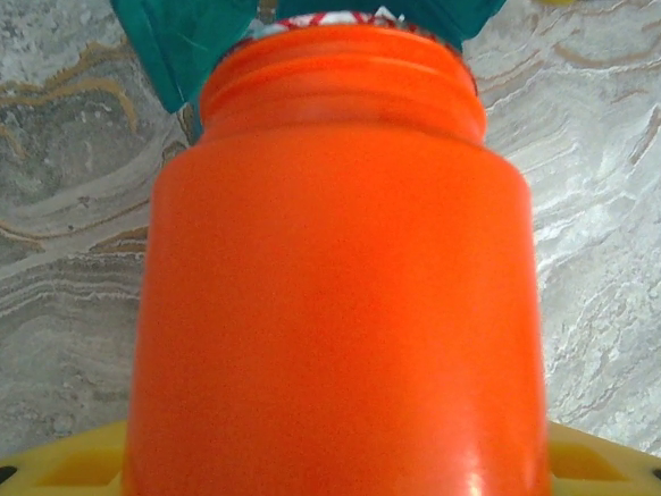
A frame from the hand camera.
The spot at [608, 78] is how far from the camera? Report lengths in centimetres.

Roughly 15.2 centimetres.

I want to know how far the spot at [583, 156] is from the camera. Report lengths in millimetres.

Roughly 150 millimetres.

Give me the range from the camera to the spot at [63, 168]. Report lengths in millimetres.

Roughly 99 millimetres.

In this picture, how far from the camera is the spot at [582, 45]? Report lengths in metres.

Roughly 0.148 metres.

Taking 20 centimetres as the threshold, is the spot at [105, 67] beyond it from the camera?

No.

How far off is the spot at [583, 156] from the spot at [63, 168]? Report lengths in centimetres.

Roughly 15.4 centimetres.

